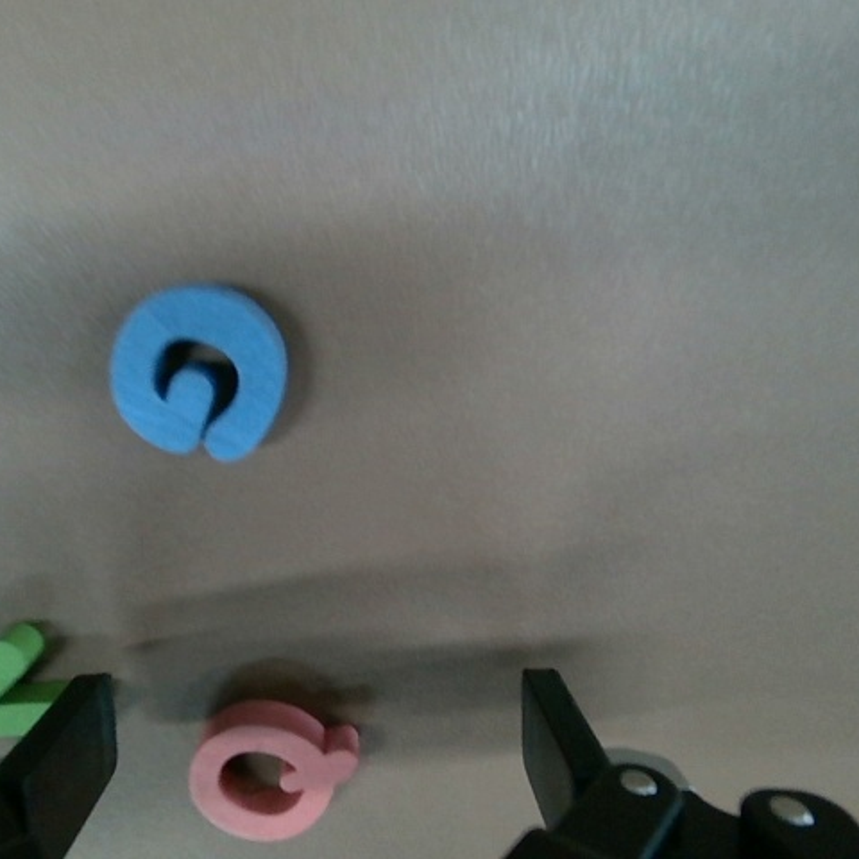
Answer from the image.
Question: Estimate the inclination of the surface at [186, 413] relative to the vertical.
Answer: 89 deg.

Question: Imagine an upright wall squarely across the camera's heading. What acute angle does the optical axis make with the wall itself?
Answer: 18 deg.

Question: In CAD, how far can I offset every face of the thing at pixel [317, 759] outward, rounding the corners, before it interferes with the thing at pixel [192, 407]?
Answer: 6 centimetres.

